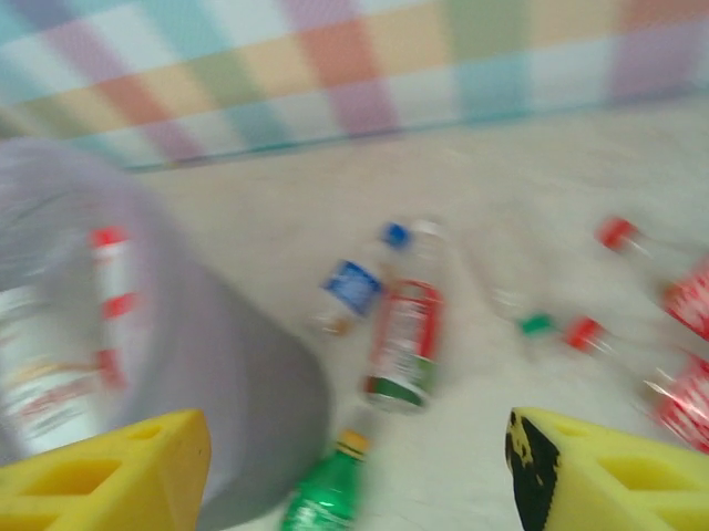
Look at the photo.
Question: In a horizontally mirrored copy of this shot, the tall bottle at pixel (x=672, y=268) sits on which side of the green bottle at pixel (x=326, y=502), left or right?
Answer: left

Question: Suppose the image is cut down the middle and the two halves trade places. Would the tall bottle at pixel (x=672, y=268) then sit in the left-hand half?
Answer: yes

